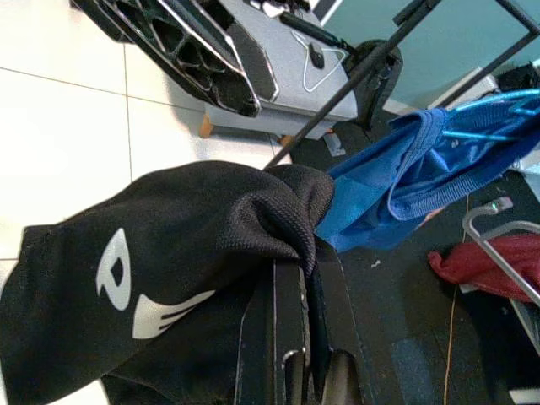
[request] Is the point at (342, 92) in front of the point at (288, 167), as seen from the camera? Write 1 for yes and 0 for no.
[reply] 0
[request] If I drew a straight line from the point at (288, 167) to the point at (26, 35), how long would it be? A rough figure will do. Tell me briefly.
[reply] Approximately 49 in.
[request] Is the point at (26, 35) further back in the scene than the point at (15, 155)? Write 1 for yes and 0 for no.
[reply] 1
